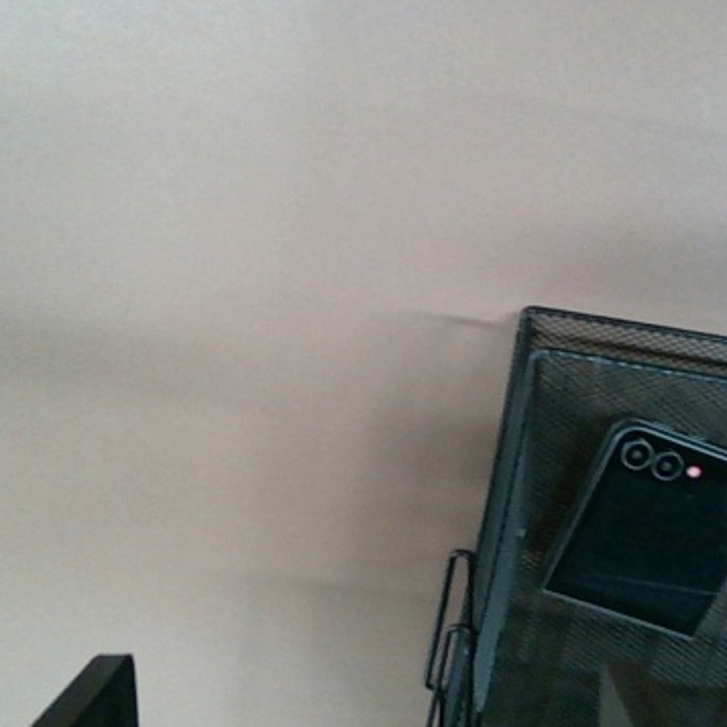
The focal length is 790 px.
Q: lateral offset of the small black phone seen at (670, 506) from the end effector's fingertips.
Best guess: 110mm right.
how far in front of the tool tip is the small black phone seen at (670, 506), along the approach
Approximately 152mm.
